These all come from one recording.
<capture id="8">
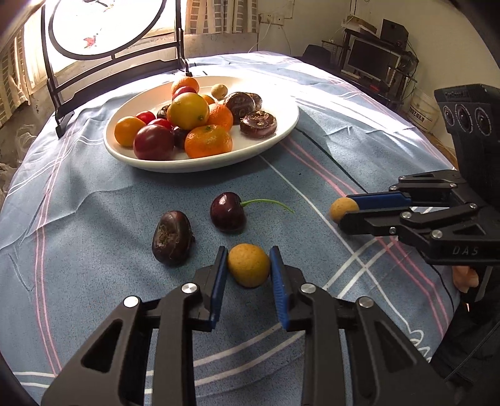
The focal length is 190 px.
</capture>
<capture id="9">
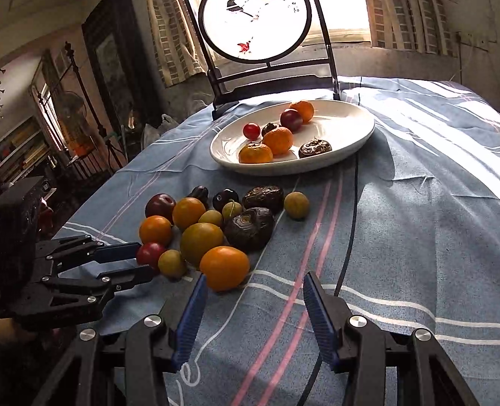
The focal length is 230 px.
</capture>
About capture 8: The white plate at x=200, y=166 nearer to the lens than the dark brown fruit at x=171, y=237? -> no
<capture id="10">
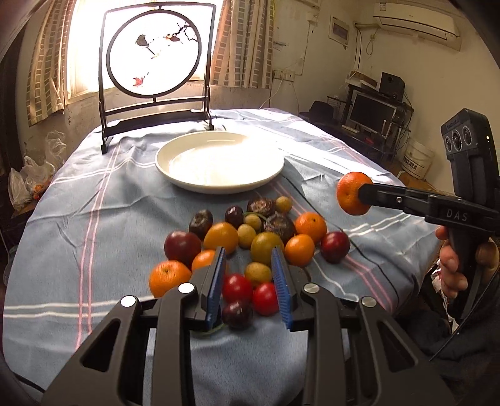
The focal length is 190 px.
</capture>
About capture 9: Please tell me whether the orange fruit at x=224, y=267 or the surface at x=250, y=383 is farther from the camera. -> the orange fruit at x=224, y=267
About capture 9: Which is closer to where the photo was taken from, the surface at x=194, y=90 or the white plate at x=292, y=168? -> the white plate at x=292, y=168
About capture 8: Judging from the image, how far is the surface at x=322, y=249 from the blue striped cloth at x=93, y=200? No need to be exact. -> 21 cm
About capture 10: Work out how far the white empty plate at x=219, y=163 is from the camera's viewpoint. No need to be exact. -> 39 cm
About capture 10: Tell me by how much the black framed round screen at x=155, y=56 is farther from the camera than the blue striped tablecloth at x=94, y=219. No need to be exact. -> 16 cm
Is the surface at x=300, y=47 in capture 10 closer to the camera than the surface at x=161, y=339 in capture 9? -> no
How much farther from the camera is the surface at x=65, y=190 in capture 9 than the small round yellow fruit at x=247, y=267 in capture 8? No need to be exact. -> 282 cm
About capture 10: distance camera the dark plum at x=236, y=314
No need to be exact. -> 14 cm
